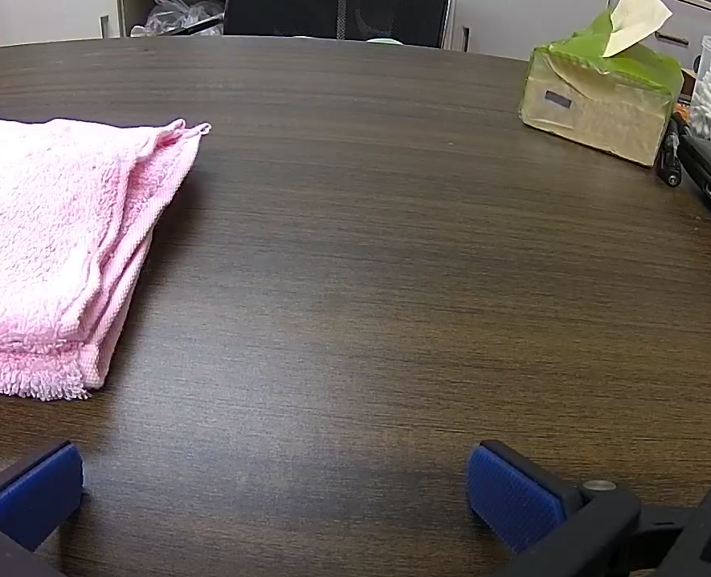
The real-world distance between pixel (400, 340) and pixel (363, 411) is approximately 3.4cm.
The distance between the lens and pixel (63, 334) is 15.3cm.
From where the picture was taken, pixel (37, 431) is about 14.9cm away.
